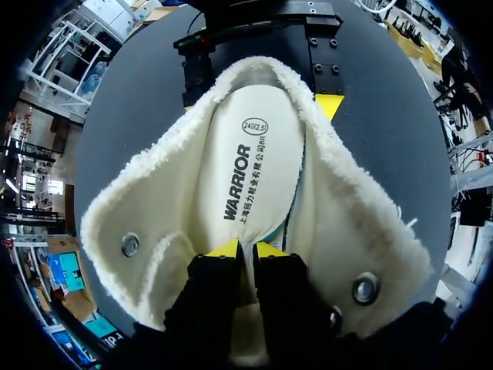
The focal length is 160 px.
Question: For the white printed insole, is its width over 0.08 meters? Return a boolean.
Answer: false

